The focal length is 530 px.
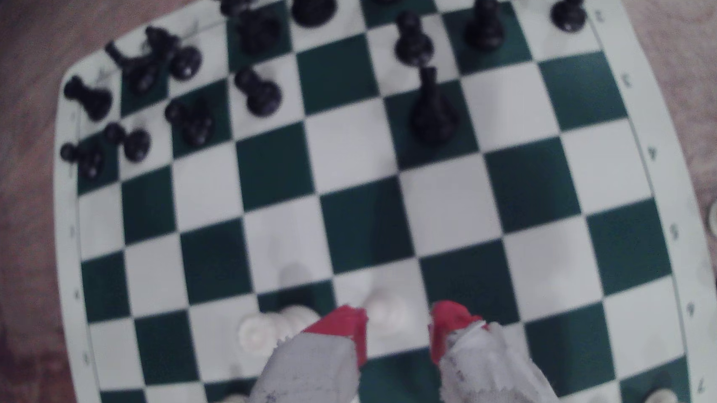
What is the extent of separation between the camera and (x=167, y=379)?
0.233m

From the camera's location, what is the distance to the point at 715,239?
7.59 inches

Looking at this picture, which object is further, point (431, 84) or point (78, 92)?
point (78, 92)

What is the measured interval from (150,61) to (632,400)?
12.08 inches

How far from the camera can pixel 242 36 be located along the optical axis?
25.3 cm

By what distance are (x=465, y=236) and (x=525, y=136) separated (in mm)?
53

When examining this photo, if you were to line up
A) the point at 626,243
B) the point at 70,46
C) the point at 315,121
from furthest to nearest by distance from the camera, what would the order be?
the point at 70,46 → the point at 315,121 → the point at 626,243

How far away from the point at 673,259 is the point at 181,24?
296 millimetres

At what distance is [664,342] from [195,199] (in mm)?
235

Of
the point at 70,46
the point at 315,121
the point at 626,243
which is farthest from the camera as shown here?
the point at 70,46

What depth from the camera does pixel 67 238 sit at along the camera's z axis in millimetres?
266

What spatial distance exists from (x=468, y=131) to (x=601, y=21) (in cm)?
9.7

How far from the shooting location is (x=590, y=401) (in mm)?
190

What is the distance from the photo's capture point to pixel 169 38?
0.262 meters

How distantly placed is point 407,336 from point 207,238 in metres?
0.106

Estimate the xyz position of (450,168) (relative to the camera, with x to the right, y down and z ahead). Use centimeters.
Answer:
(4.0, -1.4, 22.7)

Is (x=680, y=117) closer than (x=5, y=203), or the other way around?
(x=680, y=117)

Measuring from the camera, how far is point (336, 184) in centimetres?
23.6

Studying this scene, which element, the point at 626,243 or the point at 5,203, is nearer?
the point at 626,243

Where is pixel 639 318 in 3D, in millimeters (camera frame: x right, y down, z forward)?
(122, 51, 194)

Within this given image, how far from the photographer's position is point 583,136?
8.54 inches

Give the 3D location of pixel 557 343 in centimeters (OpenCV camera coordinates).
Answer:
(8.3, 6.0, 20.0)

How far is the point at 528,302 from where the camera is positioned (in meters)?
0.207
